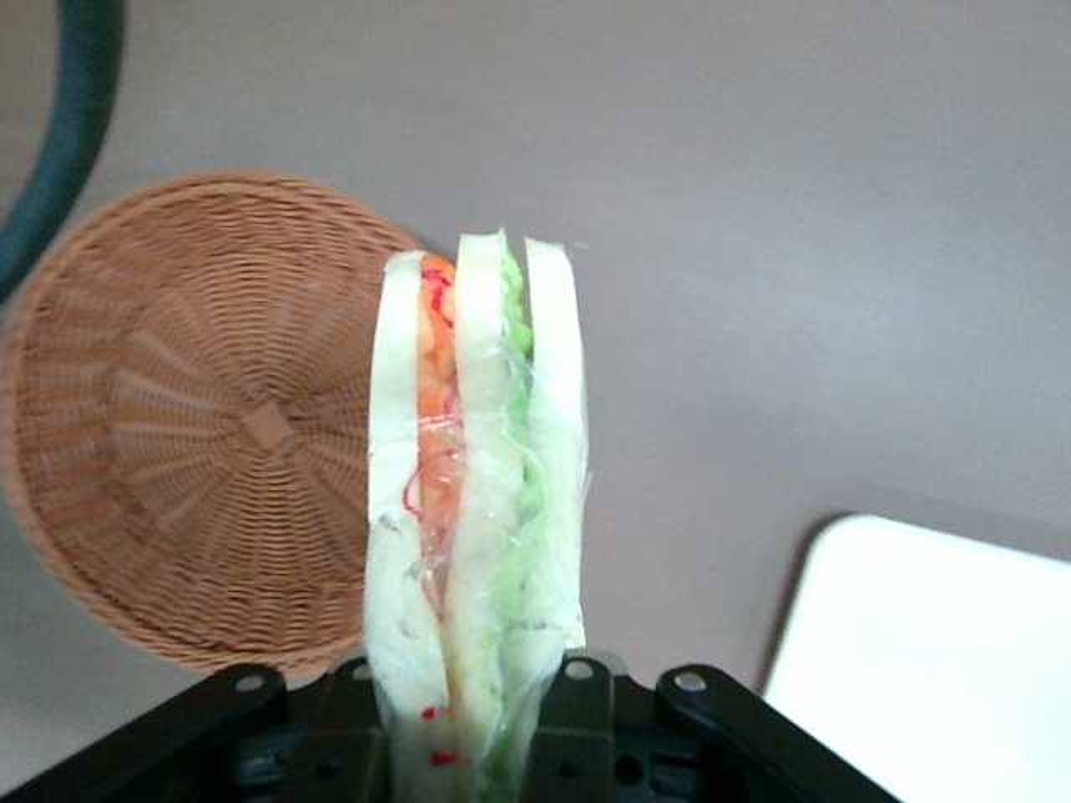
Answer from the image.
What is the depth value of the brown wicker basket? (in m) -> 0.405
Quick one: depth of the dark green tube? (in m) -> 0.394
